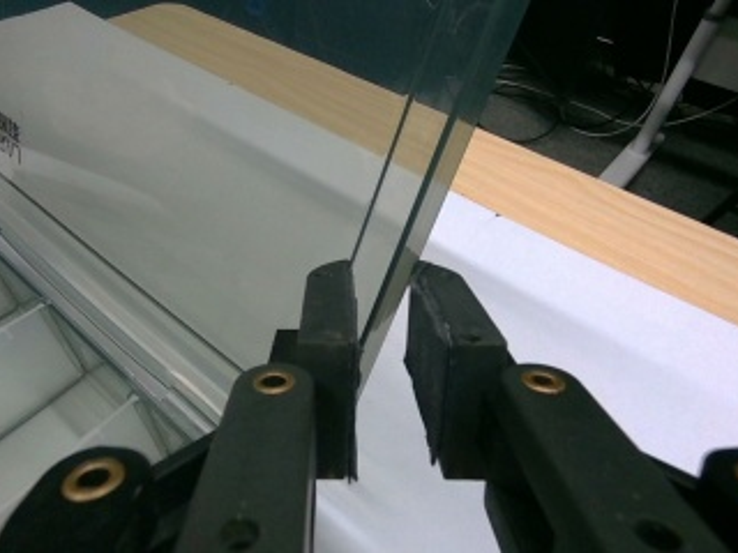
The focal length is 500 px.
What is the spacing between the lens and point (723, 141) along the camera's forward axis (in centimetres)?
155.6

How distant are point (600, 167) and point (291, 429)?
1.552 meters

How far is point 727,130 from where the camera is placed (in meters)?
1.603

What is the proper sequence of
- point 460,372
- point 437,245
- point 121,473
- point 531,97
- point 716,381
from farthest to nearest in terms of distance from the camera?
point 531,97 → point 437,245 → point 716,381 → point 460,372 → point 121,473

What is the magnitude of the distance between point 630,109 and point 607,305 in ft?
5.463

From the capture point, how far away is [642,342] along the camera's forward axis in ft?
0.689

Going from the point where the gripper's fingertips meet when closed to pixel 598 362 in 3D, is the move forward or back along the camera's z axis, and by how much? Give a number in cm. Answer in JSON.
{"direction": "forward", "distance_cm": 8.9}

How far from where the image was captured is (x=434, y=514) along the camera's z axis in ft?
0.519

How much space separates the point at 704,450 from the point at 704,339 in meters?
0.051

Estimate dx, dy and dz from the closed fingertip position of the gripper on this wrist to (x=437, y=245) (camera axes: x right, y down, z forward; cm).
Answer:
(3.0, -2.1, 12.9)

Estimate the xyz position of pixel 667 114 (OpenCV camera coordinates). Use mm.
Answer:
(784, -429, 1362)

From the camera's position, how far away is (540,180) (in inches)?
12.46

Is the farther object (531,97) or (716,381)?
(531,97)

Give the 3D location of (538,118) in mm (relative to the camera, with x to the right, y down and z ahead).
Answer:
(519, -487, 1572)

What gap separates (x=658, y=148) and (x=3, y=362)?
170.9 centimetres

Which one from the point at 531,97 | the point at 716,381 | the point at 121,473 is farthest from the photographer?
the point at 531,97

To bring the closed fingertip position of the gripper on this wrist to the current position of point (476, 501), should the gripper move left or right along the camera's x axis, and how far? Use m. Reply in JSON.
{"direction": "right", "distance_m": 0.032}

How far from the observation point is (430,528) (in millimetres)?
155

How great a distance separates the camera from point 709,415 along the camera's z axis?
7.47 inches

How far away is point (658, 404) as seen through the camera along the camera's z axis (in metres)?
0.191

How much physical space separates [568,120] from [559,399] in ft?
5.529

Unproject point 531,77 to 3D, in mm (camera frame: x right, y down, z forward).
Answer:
(549, -677, 1729)

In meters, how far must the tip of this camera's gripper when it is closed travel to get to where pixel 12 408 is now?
0.133

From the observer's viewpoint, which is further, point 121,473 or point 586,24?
point 586,24

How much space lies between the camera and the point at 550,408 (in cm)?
6.6

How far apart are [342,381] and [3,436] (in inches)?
5.86

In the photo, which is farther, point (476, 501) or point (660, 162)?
point (660, 162)
